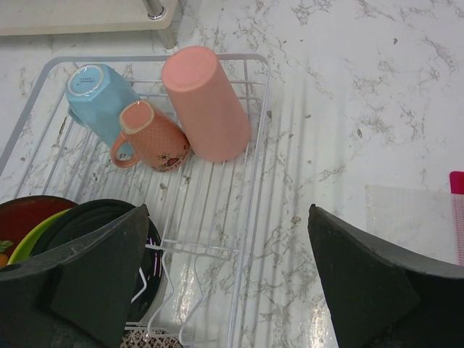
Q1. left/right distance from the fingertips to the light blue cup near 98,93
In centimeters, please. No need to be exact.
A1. Close to 15 cm to the left.

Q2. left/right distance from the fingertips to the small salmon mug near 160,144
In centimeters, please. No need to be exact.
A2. Close to 8 cm to the left.

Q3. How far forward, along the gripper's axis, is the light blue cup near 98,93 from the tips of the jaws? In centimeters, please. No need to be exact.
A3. 20 cm forward.

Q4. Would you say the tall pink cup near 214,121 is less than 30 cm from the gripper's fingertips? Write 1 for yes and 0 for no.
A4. 1

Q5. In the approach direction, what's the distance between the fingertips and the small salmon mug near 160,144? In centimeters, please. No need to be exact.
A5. Approx. 17 cm.

